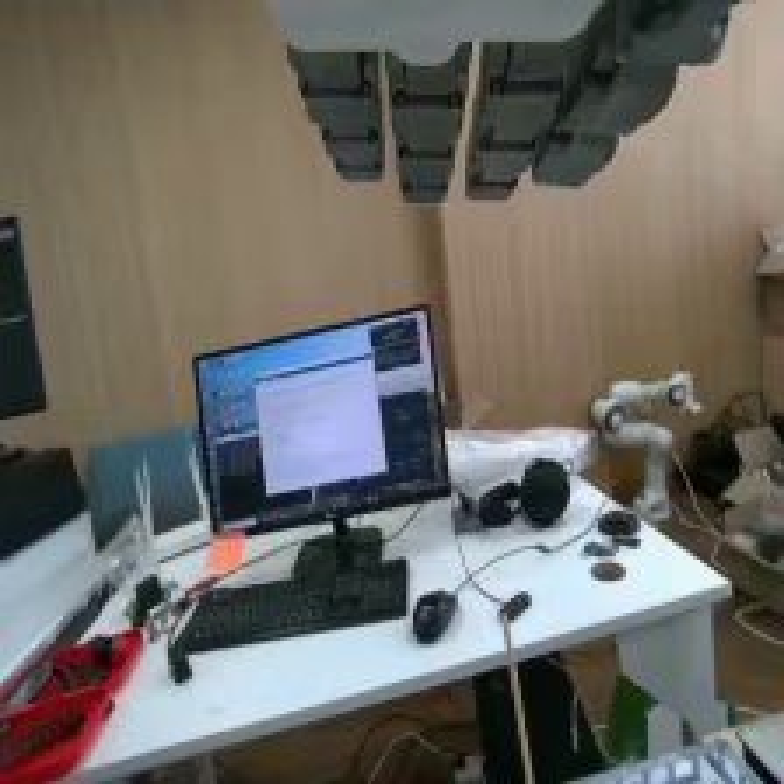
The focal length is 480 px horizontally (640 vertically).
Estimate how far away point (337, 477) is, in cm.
106.7
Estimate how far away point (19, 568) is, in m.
1.021
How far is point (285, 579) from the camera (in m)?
1.025
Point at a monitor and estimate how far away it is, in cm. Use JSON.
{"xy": [337, 421], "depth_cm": 106.8}
